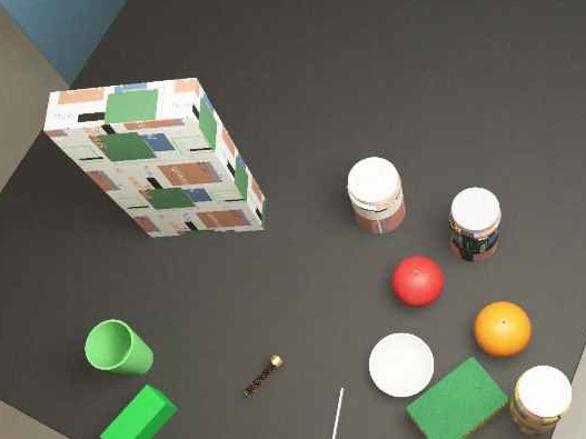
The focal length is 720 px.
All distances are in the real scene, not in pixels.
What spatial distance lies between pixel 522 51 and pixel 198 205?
565mm

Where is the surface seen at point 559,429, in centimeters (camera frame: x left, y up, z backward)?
(-58.7, -46.2, -154.3)

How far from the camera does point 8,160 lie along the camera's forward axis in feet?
7.126

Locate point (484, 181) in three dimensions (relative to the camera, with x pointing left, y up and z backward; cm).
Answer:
(-28.4, 5.6, -105.7)

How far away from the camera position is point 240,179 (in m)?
0.993

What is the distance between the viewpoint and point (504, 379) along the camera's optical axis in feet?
3.069

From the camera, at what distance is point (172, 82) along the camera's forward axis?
2.754 ft

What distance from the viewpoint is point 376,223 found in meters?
1.021

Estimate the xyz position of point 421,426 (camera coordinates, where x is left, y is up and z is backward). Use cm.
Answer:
(-16.3, -26.2, -89.6)

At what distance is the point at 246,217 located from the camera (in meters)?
1.060

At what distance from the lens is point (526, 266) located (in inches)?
39.03

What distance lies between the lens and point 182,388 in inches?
40.40

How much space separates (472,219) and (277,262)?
307 mm

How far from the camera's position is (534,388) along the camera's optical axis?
0.788 m
